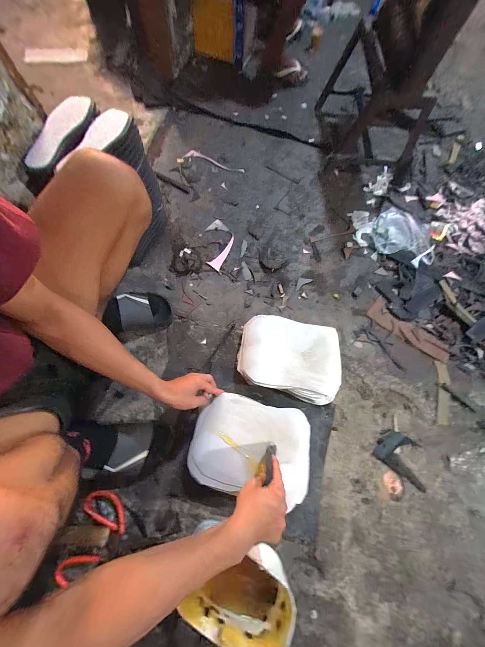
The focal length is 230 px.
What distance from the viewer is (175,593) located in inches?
11.30

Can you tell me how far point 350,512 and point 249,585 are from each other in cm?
26.8

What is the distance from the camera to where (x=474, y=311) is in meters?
0.737

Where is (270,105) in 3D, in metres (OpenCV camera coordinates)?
(0.120, -0.946, 0.984)

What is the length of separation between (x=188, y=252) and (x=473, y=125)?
1491 mm

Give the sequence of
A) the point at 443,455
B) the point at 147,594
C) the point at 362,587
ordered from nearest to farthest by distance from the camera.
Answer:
the point at 147,594, the point at 362,587, the point at 443,455

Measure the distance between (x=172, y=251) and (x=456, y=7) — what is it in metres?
0.932

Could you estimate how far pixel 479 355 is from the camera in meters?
0.675

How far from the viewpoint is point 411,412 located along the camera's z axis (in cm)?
61.0

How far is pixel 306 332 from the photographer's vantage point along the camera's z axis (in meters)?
0.608

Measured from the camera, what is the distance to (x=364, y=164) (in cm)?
90.7

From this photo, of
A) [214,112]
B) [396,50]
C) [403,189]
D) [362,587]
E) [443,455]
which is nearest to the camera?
[362,587]

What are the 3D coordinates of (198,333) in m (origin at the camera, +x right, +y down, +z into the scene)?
(-0.126, 0.030, 0.652)

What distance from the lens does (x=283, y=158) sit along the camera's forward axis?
985 millimetres

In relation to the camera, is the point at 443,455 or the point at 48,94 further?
the point at 48,94

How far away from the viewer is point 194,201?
0.889 m

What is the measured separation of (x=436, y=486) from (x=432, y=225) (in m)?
0.861

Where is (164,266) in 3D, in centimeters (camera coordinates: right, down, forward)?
(-26.9, -19.5, 78.1)

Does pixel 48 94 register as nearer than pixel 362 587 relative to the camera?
No

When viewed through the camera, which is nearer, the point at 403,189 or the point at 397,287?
the point at 397,287

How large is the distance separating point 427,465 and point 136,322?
2.756ft

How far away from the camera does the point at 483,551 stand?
20.13 inches

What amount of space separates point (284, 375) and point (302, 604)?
1.513 feet
